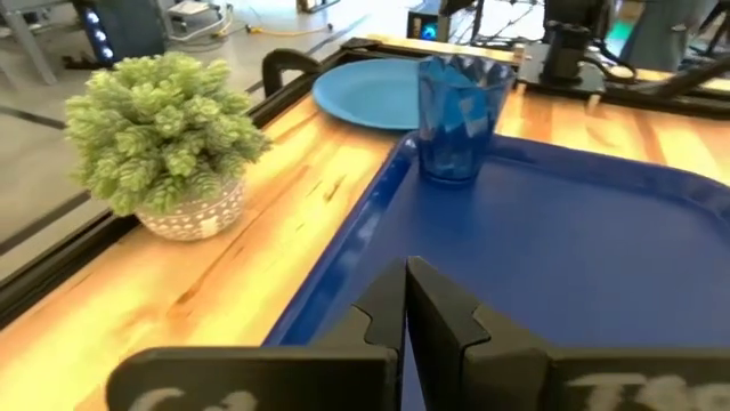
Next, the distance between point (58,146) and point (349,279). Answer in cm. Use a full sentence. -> Measured point to point, point (58,146) and point (349,279) are 248.6 centimeters apart.
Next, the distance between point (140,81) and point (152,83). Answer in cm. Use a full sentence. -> Measured point to point, point (140,81) and point (152,83) are 1.2 centimeters apart.
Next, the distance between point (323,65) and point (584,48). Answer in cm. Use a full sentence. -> Measured point to point, point (323,65) and point (584,48) are 40.0 centimeters apart.
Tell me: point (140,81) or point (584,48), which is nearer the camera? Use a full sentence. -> In the depth comparison of point (140,81) and point (584,48), the closer one is point (140,81).
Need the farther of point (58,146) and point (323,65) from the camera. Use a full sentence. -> Of the two, point (58,146) and point (323,65), the farther is point (58,146).
